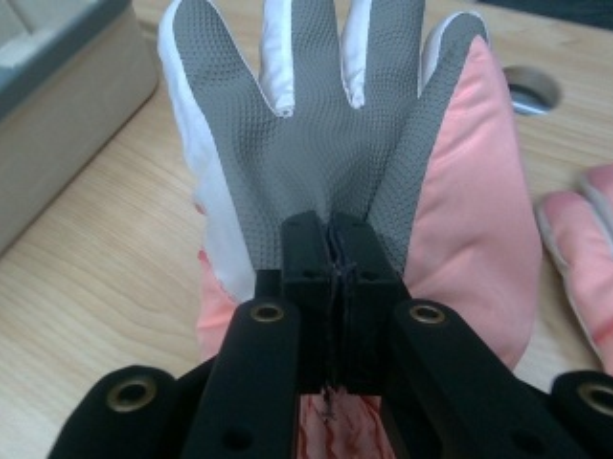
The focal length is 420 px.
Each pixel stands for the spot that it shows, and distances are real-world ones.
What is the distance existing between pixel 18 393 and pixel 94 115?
0.179 m

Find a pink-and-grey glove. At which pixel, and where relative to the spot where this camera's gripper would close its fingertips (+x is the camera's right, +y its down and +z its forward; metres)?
(336, 144), offset (0.009, -0.039, 0.037)

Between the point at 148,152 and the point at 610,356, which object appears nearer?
the point at 610,356

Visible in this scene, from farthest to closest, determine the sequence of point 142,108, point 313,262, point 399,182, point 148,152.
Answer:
point 142,108, point 148,152, point 399,182, point 313,262

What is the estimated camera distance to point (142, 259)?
0.254 metres

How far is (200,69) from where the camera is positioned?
142mm

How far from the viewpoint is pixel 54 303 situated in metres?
0.242

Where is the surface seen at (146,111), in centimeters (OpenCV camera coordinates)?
(-12.5, -9.2, 31.6)

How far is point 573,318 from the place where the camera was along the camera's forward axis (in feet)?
0.738

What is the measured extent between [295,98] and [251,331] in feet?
0.378

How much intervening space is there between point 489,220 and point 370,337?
0.235 feet

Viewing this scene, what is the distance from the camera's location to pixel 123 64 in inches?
11.03

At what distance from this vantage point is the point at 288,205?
0.131 metres

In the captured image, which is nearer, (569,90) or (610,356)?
(610,356)

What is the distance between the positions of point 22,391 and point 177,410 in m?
0.222

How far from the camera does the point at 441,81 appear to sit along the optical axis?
0.150 m

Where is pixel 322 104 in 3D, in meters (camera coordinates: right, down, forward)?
(0.006, -0.048, 0.160)

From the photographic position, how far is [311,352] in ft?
0.270
